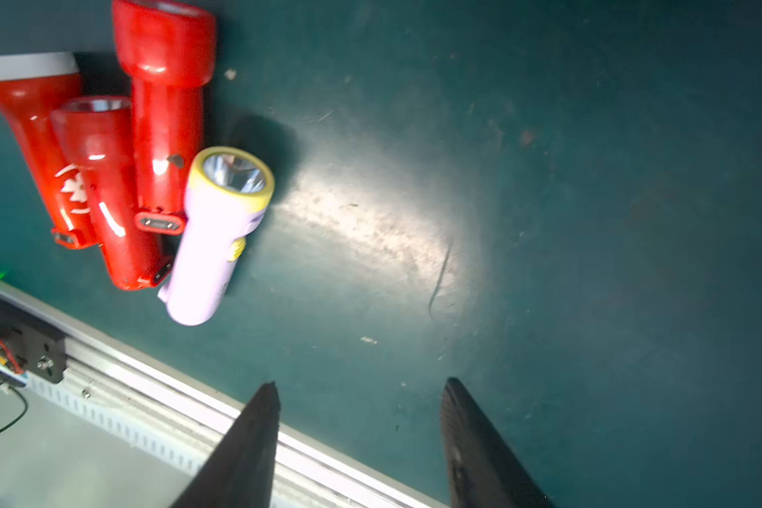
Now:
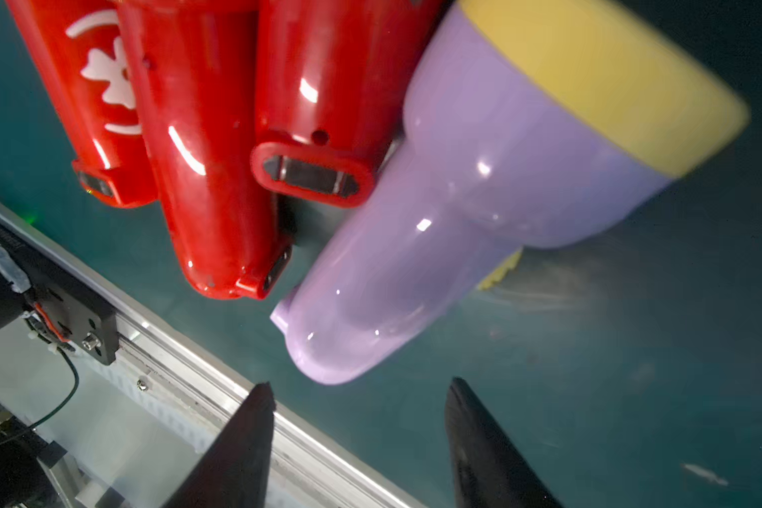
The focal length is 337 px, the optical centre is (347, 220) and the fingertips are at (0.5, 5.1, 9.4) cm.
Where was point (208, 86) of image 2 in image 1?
[118, 192]
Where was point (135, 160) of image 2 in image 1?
[84, 225]
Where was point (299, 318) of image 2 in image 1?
[172, 293]
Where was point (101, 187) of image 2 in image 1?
[68, 239]
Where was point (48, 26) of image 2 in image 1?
[45, 172]
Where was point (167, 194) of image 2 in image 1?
[102, 238]
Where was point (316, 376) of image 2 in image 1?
[186, 322]
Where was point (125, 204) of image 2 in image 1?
[81, 246]
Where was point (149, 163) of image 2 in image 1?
[92, 225]
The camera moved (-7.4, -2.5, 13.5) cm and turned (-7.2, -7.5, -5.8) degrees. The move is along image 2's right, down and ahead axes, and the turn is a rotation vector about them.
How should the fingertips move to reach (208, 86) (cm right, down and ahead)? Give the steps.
Same point in image 1: (118, 192)
Lens distortion: small, but non-square pixels can throw off triangulation
Depth ≈ 7.7 cm
Right of the camera ≈ -3.2 cm
Down from the camera ≈ -2.8 cm
From the fingertips = (right, down, depth) − fingertips = (-3.2, -2.8, 7.7) − (0.5, 5.1, 9.4) = (-3.7, -7.9, -1.7) cm
Would the fingertips close on that exact spot? no
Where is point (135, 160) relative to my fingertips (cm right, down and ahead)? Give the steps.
Same point in image 1: (84, 225)
Lens distortion: small, but non-square pixels can throw off triangulation
Depth ≈ 10.4 cm
Right of the camera ≈ -6.6 cm
Down from the camera ≈ -1.7 cm
From the fingertips = (right, down, depth) − fingertips = (-6.6, -1.7, 10.4) − (0.5, 5.1, 9.4) = (-7.1, -6.8, 1.0) cm
Would the fingertips close on that exact spot? no
